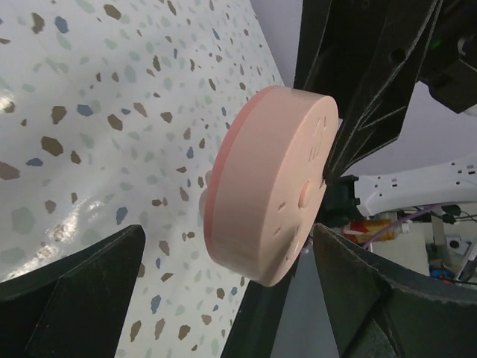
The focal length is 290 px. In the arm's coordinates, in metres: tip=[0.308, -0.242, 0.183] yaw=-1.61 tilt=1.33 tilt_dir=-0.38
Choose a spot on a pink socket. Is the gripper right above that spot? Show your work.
Pink socket: pixel (264, 195)
Spot straight below the gripper: (227, 229)
Gap right in the picture ≈ -0.027 m, after correcting for the viewing angle (in raw pixels, the point is right of the landing spot)
Gap up in the picture ≈ 0.006 m
Picture right, in the arm's axes = (cos(yaw), sin(yaw)) = (cos(-1.61), sin(-1.61)) = (-0.039, -0.999)
Picture up, in the arm's axes = (-sin(yaw), cos(yaw)) = (0.999, -0.039)
Move = gap right * picture right + gap up * picture up = -0.027 * (-0.039, -0.999) + 0.006 * (0.999, -0.039) = (0.007, 0.027) m
Target = tip + move = (0.308, -0.242) + (0.007, 0.027) = (0.315, -0.215) m
Distance to move = sqrt(0.007^2 + 0.027^2) = 0.028 m
Lined up (within 0.02 m)? 0.028 >= 0.02, so no
